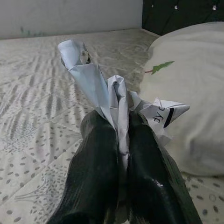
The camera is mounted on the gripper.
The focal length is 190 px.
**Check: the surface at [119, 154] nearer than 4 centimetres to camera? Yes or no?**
No.

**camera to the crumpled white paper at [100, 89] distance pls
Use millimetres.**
Roughly 80 millimetres from the viewpoint.

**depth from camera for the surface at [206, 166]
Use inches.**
Its depth is about 11.0 inches.

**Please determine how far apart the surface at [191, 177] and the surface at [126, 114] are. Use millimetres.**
Approximately 269 millimetres.

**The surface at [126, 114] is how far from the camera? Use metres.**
Approximately 0.073 metres.

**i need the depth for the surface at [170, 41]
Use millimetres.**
Around 453 millimetres.

